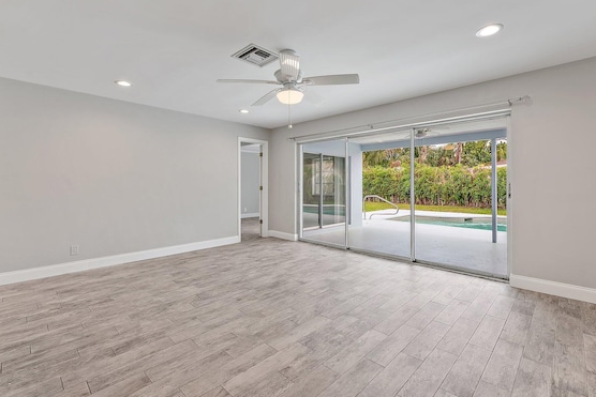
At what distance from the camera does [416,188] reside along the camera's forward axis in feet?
14.9

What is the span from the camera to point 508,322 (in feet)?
7.80

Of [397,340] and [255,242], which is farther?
[255,242]

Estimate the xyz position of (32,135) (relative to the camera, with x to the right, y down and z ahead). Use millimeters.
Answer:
(-3404, -827, 3742)

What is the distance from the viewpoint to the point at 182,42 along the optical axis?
2.54m

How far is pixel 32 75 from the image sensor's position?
11.2 feet

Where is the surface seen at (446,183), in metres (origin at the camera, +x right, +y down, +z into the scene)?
(4.00, -0.41, 7.17)

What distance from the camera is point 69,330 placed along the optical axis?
2.51 m

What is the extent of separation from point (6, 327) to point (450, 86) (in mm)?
5266

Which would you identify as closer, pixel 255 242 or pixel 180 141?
pixel 180 141

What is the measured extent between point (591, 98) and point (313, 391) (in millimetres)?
3762

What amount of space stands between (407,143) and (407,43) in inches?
145

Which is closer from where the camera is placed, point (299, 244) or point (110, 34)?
point (110, 34)

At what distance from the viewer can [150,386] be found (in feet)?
5.84

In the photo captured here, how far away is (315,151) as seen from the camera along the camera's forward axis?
6437 millimetres

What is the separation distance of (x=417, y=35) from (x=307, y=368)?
2786 millimetres

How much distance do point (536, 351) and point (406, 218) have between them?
23.4 ft

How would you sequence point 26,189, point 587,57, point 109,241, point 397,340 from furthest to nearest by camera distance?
point 109,241 > point 26,189 > point 587,57 > point 397,340

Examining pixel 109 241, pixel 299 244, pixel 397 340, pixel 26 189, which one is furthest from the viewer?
pixel 299 244

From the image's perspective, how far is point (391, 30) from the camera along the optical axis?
7.38 feet

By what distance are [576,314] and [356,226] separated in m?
5.12

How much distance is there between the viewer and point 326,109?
4746 millimetres

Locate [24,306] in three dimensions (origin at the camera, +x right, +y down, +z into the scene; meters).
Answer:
(-2.73, 1.08, 2.99)
